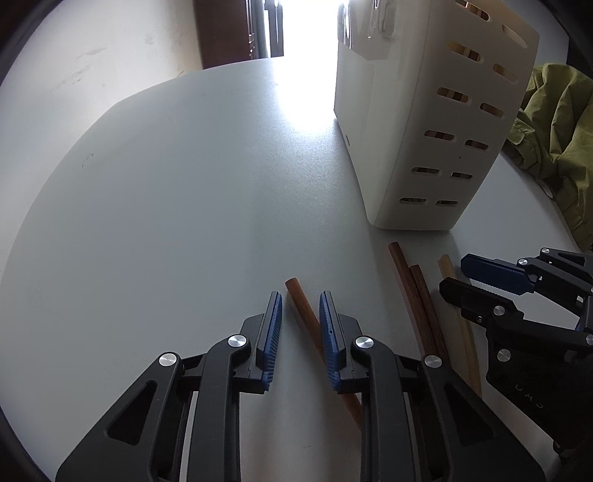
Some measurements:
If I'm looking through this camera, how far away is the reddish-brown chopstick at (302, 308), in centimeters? about 12.3 cm
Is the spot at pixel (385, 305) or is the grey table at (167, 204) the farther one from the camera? the grey table at (167, 204)
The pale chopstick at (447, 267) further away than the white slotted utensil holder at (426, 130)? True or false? true
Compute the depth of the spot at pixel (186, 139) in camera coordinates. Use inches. about 9.5 in
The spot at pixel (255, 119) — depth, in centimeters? about 25.8 cm
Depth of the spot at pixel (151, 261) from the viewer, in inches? about 5.7 in
